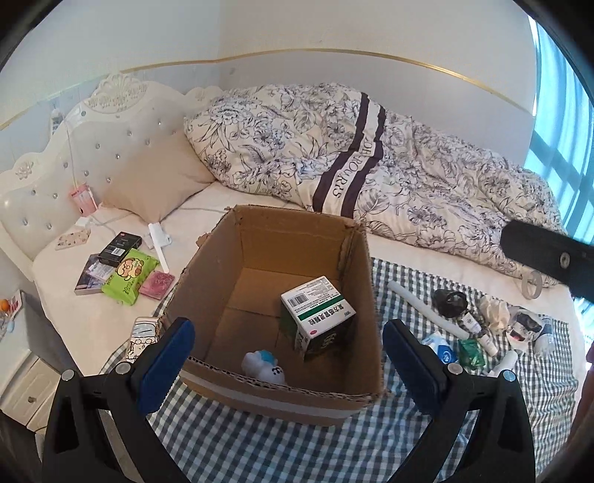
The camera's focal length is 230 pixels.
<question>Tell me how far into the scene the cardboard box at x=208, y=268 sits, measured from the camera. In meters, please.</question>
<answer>0.314 metres</answer>
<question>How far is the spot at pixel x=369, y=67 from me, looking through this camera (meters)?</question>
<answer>0.848 metres</answer>
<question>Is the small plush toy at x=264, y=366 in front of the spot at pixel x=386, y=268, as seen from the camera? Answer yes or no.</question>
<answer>yes</answer>
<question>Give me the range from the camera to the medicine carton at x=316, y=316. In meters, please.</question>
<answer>0.284 metres</answer>
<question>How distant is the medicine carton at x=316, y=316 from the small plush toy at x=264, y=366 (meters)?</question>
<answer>0.094 metres</answer>
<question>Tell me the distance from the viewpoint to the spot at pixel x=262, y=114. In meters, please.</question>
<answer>0.727 metres</answer>
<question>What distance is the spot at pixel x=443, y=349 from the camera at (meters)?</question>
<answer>0.300 metres</answer>
